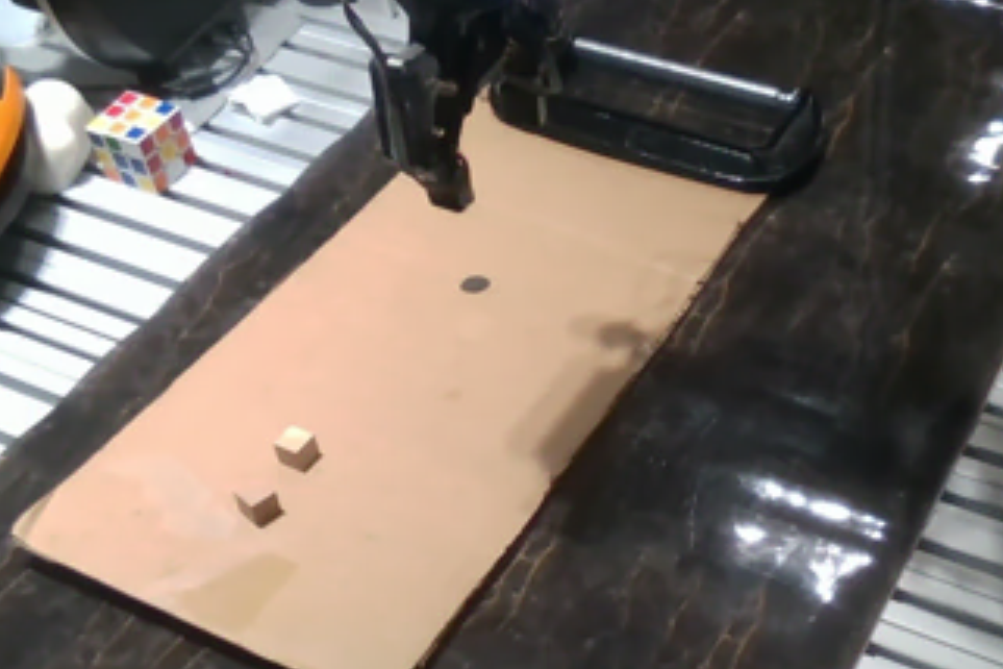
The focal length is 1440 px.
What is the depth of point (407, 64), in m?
0.732
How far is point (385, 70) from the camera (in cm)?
72.9
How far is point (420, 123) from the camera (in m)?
0.744
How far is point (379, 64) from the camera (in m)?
0.730
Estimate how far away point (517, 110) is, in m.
0.864
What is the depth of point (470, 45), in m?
0.757
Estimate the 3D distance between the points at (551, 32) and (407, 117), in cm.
13.6
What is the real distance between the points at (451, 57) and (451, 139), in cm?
4.4
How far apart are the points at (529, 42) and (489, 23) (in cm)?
3.8
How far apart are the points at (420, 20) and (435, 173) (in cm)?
8.5
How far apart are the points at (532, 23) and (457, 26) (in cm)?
9.7
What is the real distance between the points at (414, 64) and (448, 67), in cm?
2.3
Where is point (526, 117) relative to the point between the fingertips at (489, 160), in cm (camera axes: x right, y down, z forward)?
2.0, -3.1, 2.3
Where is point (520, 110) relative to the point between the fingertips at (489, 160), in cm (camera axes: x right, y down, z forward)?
1.6, -3.4, 2.1
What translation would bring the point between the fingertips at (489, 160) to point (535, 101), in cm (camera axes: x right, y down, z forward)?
2.6, -3.7, 1.0
